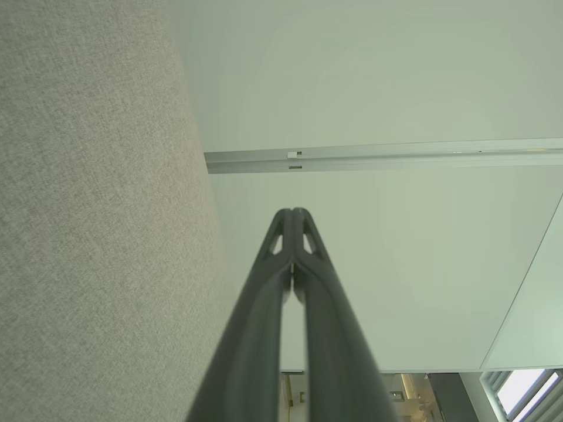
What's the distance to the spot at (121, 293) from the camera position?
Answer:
7.9 inches
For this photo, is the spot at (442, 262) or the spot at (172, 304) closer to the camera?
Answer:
the spot at (172, 304)
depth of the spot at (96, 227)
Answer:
7.0 inches
